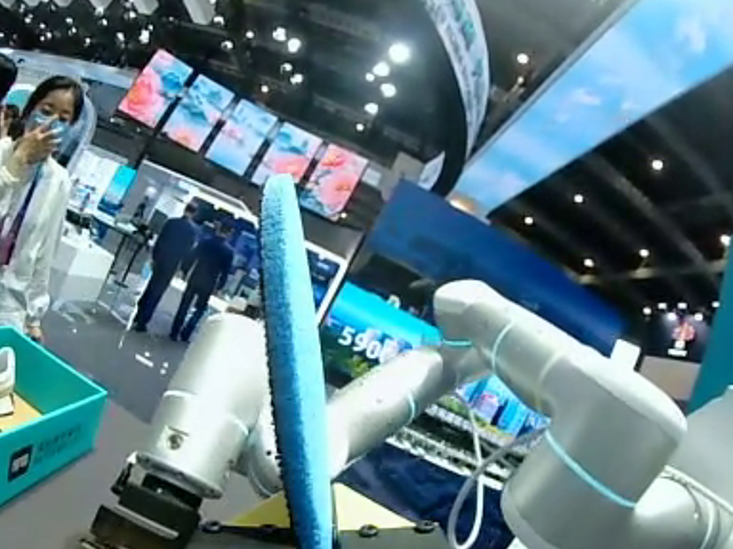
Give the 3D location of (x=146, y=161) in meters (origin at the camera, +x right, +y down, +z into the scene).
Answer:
(-3.576, -2.027, 5.844)

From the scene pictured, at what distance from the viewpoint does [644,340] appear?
6.33m

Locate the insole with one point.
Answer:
(296, 458)

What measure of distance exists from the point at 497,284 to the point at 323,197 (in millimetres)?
4418

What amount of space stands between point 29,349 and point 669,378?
742.1 cm

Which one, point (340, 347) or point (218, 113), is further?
point (218, 113)

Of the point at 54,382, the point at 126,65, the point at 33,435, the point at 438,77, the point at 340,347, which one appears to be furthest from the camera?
the point at 126,65

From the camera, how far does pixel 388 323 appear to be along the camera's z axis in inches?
92.82

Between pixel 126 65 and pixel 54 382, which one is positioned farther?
pixel 126 65

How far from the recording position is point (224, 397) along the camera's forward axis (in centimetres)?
35.1

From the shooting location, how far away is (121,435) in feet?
2.44

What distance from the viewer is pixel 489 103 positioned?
15.869 feet

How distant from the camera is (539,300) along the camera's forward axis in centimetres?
241.7

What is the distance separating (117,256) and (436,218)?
5177 millimetres

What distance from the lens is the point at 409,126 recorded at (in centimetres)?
580.6

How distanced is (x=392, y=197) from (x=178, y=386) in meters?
2.09

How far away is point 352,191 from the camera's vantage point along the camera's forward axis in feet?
21.04

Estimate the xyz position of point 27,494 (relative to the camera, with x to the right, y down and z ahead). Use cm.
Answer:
(-52.7, 31.8, 38.8)
